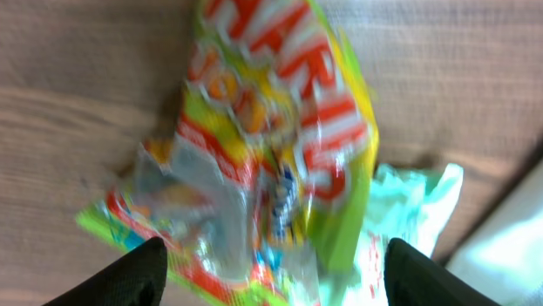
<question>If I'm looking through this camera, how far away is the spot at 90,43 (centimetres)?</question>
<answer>~12.7 cm</answer>
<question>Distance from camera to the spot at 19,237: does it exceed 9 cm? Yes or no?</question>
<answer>yes</answer>
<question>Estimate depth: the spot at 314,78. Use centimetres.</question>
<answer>~8.8 cm</answer>
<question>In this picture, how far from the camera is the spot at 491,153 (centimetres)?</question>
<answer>~14.8 cm</answer>
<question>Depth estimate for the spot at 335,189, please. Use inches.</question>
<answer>~4.0 in</answer>
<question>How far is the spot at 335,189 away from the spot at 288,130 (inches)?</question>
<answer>~1.1 in</answer>
